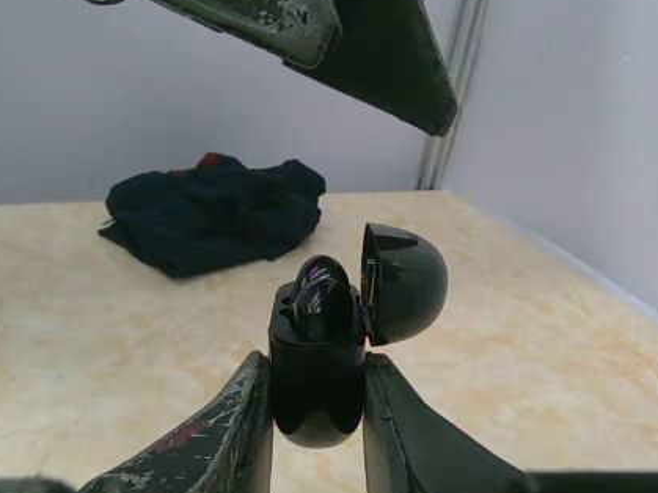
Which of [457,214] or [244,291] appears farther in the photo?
[457,214]

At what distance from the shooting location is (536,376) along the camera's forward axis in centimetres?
54.0

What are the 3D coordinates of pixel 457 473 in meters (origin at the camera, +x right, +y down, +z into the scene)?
(0.017, 0.029, 0.077)

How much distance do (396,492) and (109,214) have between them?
0.657m

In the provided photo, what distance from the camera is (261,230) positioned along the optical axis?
0.637 meters

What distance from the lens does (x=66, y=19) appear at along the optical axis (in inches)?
26.90

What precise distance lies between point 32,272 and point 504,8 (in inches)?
27.39

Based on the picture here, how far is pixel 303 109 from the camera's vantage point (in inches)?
33.93

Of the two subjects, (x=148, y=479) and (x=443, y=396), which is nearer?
(x=148, y=479)

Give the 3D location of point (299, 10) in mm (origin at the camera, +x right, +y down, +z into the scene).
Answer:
(-7, -53, 140)

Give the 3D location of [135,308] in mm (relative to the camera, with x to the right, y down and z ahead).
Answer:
(-167, 54, 533)

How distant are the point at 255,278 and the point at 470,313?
22.1 cm

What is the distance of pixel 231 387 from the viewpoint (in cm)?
12.0

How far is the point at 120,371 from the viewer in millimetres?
457

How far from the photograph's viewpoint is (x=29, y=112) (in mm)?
708

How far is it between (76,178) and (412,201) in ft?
1.474

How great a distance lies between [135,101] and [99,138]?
63 mm

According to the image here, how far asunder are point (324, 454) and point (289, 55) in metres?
0.328

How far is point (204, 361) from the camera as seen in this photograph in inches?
19.00

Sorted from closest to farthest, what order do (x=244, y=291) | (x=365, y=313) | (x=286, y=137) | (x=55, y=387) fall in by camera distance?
(x=365, y=313)
(x=55, y=387)
(x=244, y=291)
(x=286, y=137)

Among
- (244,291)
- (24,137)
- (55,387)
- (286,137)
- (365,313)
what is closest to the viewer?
(365,313)

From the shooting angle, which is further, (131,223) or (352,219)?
(352,219)

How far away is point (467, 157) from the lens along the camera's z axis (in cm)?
95.0
